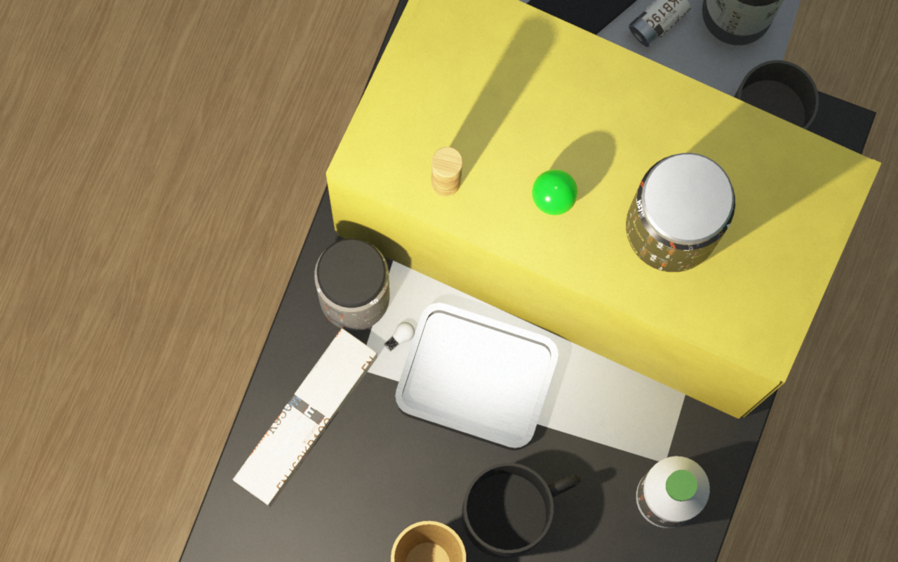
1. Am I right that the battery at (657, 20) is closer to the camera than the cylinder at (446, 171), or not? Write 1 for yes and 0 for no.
0
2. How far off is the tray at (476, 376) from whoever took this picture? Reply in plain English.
I'd say 2.58 meters.
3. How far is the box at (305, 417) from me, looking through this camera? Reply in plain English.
Close to 2.54 meters.
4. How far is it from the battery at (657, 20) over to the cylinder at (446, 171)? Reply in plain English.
Straight line: 0.47 meters.
